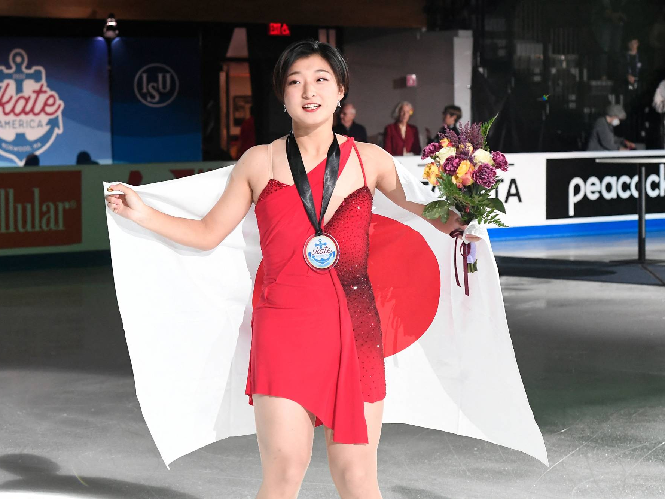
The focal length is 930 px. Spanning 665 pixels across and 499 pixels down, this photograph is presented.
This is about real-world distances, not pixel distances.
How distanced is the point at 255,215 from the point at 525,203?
11.5 metres

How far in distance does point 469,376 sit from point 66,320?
18.3 feet

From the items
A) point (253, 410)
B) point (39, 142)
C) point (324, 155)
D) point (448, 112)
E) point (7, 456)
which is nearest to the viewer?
point (324, 155)

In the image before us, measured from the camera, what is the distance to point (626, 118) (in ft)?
64.5

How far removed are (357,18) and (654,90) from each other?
6.76 metres

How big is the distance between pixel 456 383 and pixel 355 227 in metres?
0.92

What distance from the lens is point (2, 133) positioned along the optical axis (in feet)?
54.9

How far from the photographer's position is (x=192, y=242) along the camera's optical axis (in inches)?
120

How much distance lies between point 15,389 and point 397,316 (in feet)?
11.3

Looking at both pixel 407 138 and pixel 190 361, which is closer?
pixel 190 361

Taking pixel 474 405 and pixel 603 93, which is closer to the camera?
pixel 474 405

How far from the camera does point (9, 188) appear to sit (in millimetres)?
11359

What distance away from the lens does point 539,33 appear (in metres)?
19.6

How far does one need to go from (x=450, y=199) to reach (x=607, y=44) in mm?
18218

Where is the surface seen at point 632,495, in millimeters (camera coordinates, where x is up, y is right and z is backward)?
(-1025, 1250, -3869)

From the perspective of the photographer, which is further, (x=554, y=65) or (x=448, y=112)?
(x=554, y=65)

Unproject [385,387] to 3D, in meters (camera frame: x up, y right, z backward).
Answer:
(-0.44, 0.17, -2.94)

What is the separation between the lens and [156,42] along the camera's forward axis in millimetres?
17636

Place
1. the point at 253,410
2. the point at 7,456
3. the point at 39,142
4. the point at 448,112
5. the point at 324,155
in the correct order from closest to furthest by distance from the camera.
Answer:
the point at 324,155 < the point at 253,410 < the point at 7,456 < the point at 448,112 < the point at 39,142

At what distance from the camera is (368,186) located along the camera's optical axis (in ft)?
9.51

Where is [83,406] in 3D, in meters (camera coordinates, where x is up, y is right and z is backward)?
(-0.92, -1.46, -5.48)

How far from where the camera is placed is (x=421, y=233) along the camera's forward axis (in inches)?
132

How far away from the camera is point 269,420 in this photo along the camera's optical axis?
8.74 feet
